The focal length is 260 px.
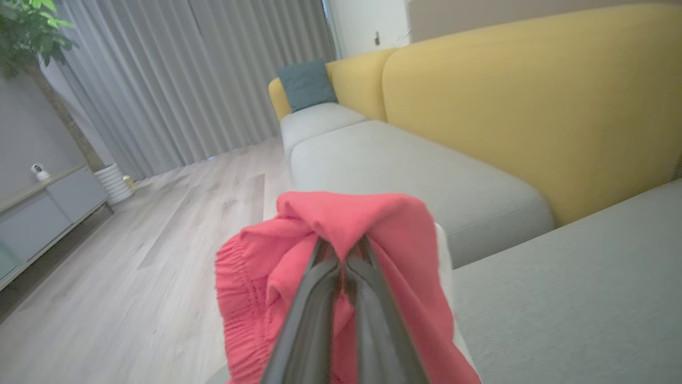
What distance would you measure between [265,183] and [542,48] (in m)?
1.861

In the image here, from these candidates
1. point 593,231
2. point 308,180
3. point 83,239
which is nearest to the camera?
point 593,231

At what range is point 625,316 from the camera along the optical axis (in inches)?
11.16

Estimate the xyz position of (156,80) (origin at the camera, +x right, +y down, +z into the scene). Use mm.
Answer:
(-2162, -1449, 2975)

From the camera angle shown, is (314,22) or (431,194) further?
(314,22)

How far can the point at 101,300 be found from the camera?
1260 mm

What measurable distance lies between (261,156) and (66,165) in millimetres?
1865

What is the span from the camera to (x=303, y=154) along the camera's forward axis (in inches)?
49.01

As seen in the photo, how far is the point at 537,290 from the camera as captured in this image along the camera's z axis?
0.349m

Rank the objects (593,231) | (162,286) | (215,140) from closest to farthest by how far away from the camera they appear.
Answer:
(593,231) < (162,286) < (215,140)

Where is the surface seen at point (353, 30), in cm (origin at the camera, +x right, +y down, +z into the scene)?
(12.0, -163.7, 243.0)

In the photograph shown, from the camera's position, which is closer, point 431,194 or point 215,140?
point 431,194

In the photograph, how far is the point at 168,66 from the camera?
293.6cm

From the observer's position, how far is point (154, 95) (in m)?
3.019

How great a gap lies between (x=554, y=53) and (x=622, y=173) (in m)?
0.292

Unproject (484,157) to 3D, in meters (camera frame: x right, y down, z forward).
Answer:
(0.448, -0.145, 0.807)

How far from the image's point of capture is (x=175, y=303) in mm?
1117

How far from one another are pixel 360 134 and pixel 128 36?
3262 mm

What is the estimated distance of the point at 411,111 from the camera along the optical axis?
119.9 cm

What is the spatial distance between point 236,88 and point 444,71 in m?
3.033

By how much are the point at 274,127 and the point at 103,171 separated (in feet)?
6.305

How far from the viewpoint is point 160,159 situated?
3346mm

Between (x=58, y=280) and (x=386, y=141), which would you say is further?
(x=58, y=280)
